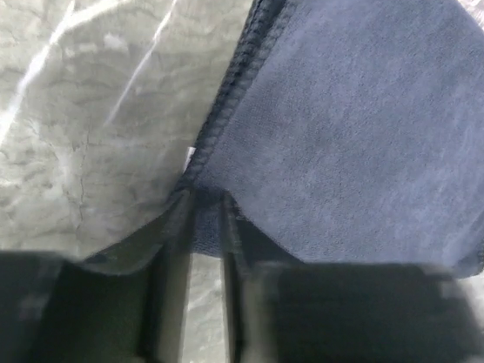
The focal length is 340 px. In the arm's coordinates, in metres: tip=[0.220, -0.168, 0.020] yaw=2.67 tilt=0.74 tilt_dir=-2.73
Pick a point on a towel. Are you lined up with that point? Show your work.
Towel: at (352, 119)
Where the gripper would land if lowered vertically: (197, 189)
Error right in the picture ~ 0.091 m
Error up in the picture ~ 0.024 m
Picture right, in the arm's axes = (cos(yaw), sin(yaw)) = (cos(2.67), sin(2.67)) = (-0.891, 0.454)
Picture up, in the arm's axes = (-sin(yaw), cos(yaw)) = (-0.454, -0.891)
Move = error right * picture right + error up * picture up = 0.091 * (-0.891, 0.454) + 0.024 * (-0.454, -0.891) = (-0.092, 0.020) m
New position = tip + move = (0.220, -0.168) + (-0.092, 0.020) = (0.128, -0.148) m
Distance to move = sqrt((-0.092)**2 + 0.020**2) = 0.094 m
Lined up (within 0.02 m)? 0.094 >= 0.02, so no
